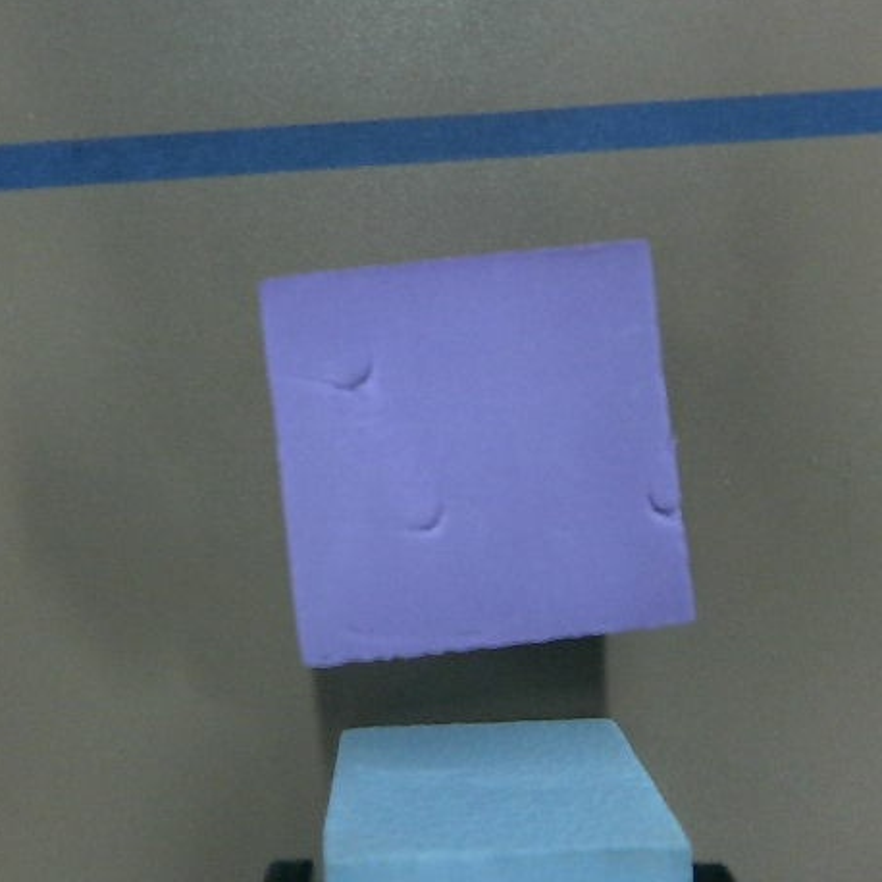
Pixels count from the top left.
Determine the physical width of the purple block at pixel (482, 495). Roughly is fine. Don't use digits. Six centimetres
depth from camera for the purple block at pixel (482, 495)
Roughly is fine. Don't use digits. Fourteen centimetres
